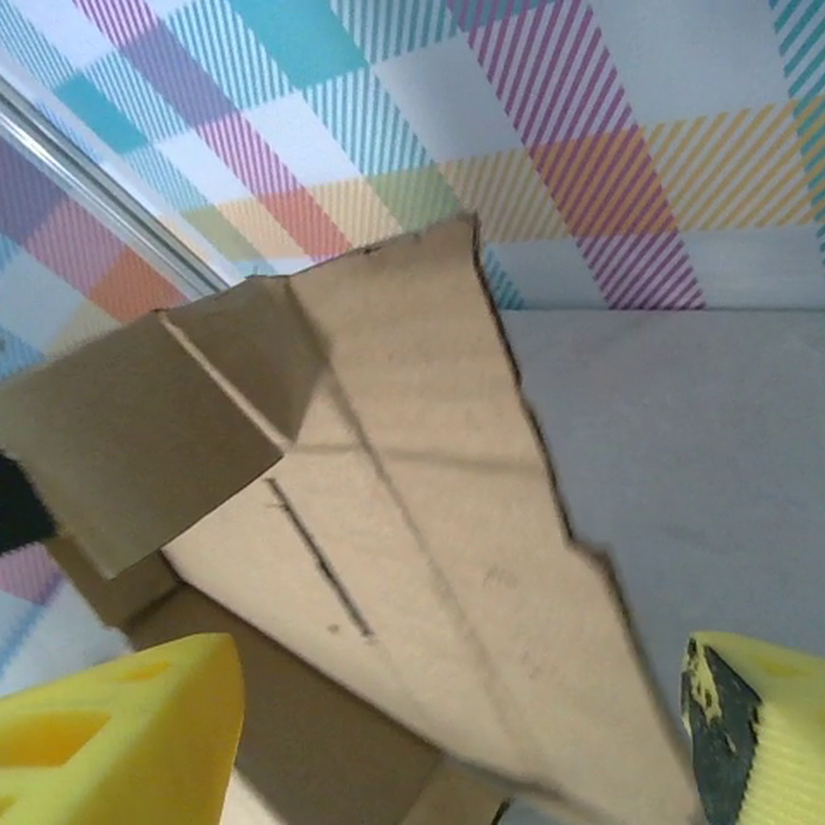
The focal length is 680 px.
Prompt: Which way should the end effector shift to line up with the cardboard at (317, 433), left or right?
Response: left

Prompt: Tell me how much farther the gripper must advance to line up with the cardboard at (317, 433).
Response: 0.058 meters

